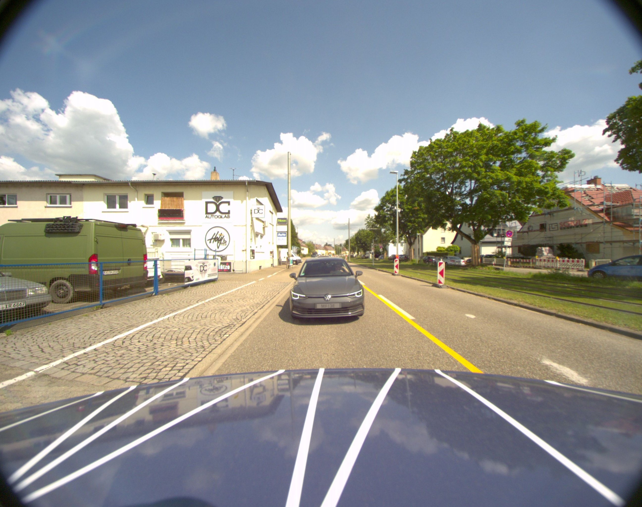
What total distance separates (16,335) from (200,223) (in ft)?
47.2

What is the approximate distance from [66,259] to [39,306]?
96.3 inches

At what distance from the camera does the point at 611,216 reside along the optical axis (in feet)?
77.7

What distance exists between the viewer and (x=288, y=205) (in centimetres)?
2356

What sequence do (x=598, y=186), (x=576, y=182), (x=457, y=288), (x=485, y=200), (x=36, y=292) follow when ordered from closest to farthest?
(x=36, y=292), (x=457, y=288), (x=485, y=200), (x=576, y=182), (x=598, y=186)

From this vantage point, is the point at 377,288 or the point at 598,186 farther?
the point at 598,186

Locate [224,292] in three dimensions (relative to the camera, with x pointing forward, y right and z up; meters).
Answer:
(9.66, -4.19, -1.57)

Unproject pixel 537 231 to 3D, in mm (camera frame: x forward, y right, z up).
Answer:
(30145, 28785, 3318)

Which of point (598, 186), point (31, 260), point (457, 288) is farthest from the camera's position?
point (598, 186)

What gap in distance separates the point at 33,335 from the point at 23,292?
904 mm

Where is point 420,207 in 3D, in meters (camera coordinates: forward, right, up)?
(36.49, 15.94, 7.91)

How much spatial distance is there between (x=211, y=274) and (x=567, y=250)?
36136 mm

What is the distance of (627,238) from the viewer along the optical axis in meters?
22.0

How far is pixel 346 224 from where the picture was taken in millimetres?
52628

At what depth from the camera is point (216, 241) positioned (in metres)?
17.9

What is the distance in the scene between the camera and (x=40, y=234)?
21.8ft

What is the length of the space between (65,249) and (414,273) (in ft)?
63.1

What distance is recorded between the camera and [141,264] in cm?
842

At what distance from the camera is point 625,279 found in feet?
37.5

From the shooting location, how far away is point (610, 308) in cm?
695

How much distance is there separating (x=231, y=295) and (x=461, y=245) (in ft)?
167

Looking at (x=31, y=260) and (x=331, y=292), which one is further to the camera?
(x=31, y=260)

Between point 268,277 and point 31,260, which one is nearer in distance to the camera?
point 31,260
